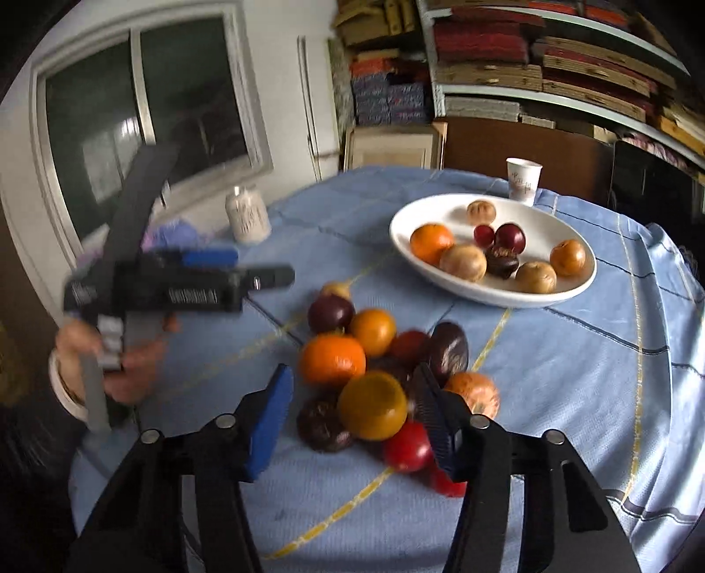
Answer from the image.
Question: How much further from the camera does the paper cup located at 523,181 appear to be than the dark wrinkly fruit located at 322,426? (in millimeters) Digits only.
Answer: 249

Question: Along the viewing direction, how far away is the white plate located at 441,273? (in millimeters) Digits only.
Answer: 224

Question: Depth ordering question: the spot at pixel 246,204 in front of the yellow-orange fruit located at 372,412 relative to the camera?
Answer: No.

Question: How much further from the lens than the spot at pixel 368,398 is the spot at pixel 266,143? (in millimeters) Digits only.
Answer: 1126

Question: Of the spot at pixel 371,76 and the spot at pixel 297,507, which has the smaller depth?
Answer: spot at pixel 297,507

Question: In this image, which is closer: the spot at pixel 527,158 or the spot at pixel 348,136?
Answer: spot at pixel 527,158

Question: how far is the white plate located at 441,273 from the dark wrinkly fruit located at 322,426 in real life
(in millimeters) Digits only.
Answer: 154

